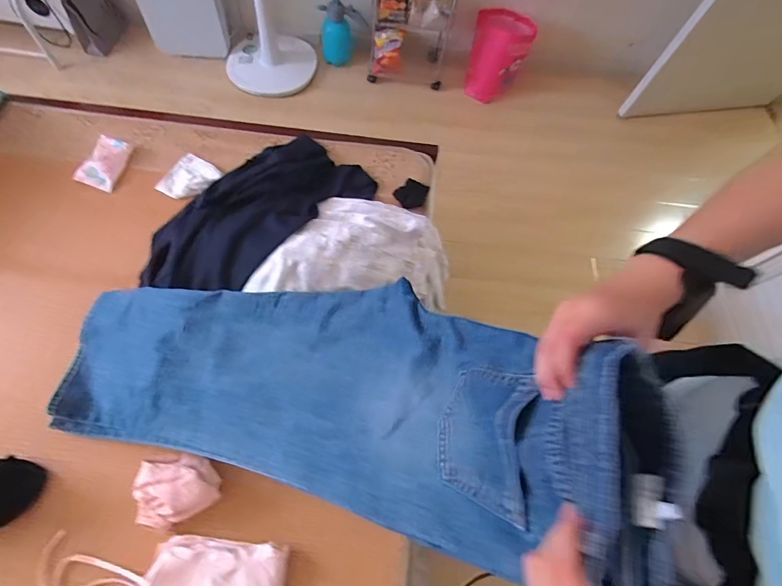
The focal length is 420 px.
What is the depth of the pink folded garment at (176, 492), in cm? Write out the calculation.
Edge pixels: (132, 492), (220, 492)
True size ≈ 15.4 cm
Size in the image = 220 - 132 = 88 px
Distance = focal length · true size / size in the image = 420 · 15.4 / 88 = 73.5 cm
